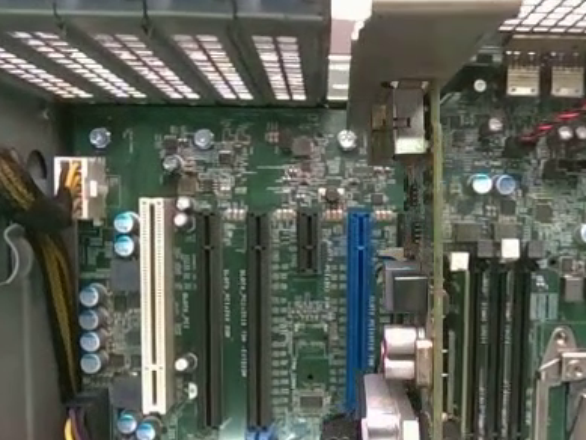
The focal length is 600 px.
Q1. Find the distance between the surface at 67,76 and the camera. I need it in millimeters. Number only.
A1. 205

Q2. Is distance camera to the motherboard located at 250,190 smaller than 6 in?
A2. No

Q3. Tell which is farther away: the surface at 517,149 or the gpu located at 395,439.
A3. surface at 517,149

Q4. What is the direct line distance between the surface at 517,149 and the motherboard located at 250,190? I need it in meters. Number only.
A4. 0.111

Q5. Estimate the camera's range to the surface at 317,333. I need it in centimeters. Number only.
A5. 24.8

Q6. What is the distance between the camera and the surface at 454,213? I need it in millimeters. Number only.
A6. 245

